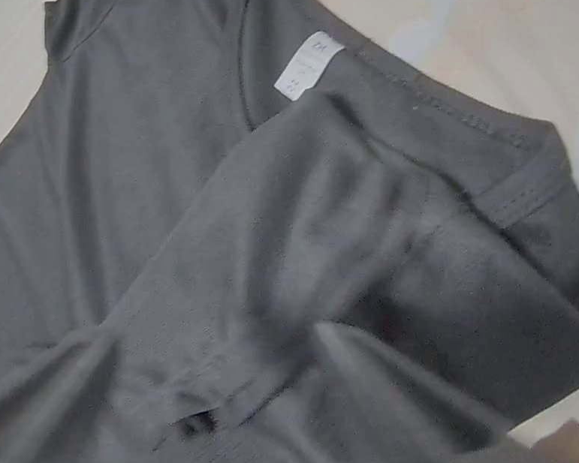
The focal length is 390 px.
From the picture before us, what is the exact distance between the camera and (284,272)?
0.454 feet

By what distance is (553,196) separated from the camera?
106 millimetres

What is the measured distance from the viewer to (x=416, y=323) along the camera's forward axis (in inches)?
4.72

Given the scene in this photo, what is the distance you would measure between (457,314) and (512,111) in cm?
6.6

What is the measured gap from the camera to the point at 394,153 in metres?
0.13

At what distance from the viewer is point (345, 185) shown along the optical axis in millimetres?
136

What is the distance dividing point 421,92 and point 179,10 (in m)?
0.17

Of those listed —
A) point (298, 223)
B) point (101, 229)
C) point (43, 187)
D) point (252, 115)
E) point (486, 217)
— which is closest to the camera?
point (486, 217)

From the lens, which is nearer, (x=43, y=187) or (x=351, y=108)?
(x=351, y=108)

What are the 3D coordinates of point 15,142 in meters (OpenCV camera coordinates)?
(-0.258, -0.074, 0.303)

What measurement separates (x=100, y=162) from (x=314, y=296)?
0.17 m

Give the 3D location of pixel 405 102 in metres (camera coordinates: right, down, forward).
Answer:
(0.043, -0.044, 0.133)

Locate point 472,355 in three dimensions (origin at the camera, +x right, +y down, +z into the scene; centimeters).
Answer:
(5.3, 3.7, 11.2)

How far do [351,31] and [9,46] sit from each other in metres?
0.53

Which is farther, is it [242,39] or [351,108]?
[242,39]

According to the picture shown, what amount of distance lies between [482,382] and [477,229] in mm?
44

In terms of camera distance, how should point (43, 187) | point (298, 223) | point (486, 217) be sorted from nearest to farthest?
point (486, 217)
point (298, 223)
point (43, 187)

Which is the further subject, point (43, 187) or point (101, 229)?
point (43, 187)

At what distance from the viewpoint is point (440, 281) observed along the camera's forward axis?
0.12 meters

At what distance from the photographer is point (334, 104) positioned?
0.474 ft

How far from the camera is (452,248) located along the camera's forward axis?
0.386 feet

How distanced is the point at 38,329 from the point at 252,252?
0.18 m

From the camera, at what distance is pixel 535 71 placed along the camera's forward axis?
0.12m
